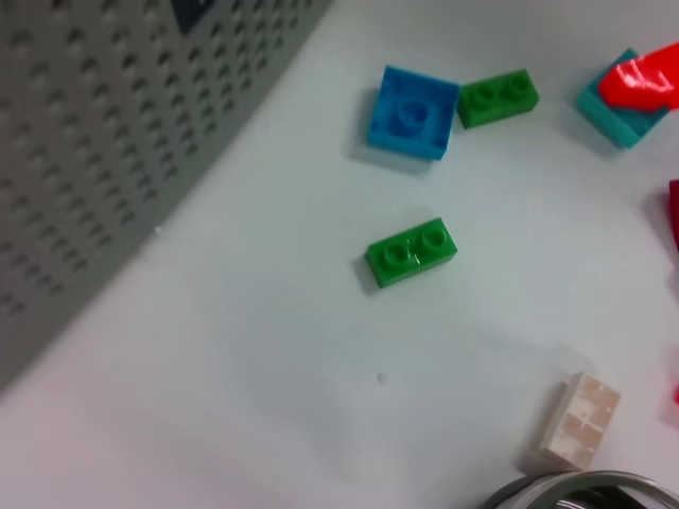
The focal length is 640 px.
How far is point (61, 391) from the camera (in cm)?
22.4
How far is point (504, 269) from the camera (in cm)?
25.3
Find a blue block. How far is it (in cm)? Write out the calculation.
Pixel: (416, 106)
Endpoints: (404, 153), (424, 76)
Span in pixels = √((424 − 404)² + (153 − 76)²) = 80 px
Actual span ≈ 3.4 cm
Distance from the camera = focal length × actual span / span in pixels = 640 × 3.4 / 80 = 27.2 cm
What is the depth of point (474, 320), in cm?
24.6
